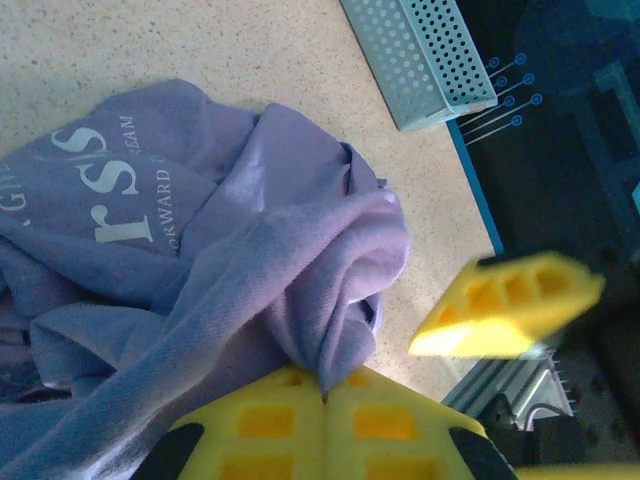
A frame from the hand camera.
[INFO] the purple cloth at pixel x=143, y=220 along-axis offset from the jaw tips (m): 0.151
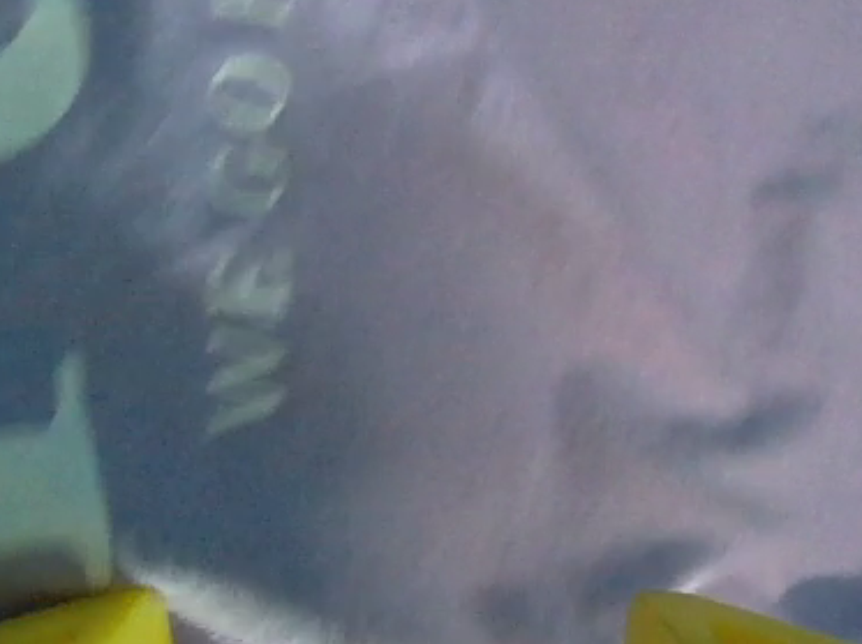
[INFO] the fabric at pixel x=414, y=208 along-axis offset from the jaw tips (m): 0.035
